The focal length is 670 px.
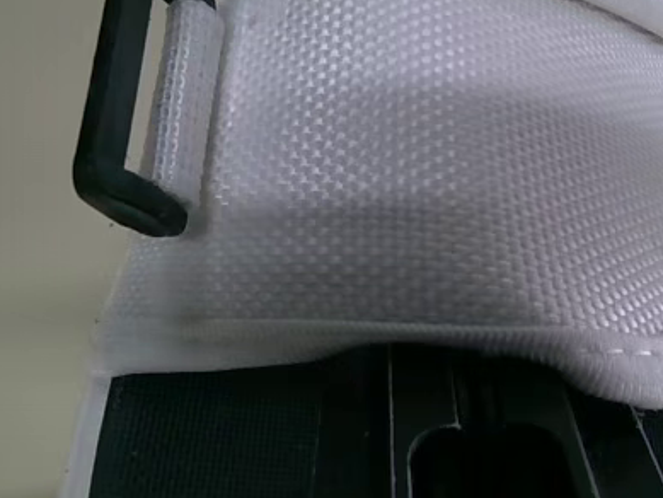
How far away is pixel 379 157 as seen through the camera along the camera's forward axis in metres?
0.072

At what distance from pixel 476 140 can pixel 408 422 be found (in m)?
0.031

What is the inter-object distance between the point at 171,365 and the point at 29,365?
0.218 ft

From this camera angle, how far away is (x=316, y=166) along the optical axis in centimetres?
7.3

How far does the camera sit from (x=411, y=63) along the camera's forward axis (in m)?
0.075

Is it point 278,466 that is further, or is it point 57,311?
point 57,311

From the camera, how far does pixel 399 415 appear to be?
6.5 cm

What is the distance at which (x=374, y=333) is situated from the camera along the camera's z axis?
0.070 metres

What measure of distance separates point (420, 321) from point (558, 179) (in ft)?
0.079

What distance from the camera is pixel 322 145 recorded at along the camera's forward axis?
74 mm

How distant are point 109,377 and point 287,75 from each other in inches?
1.73

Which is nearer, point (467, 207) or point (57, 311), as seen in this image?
point (467, 207)

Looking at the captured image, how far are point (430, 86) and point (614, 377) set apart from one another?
3.8 centimetres

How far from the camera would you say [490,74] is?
76mm

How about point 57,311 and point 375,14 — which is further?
point 57,311

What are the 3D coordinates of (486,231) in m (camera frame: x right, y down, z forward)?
(0.016, -0.002, 0.069)

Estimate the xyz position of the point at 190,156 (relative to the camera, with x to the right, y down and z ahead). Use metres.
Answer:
(-0.016, -0.011, 0.079)

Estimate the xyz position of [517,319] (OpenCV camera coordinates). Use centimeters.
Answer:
(1.9, 0.7, 6.6)

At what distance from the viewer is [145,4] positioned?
0.258 feet

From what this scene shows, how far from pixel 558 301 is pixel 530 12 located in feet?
0.130

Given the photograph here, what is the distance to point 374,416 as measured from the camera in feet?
0.218
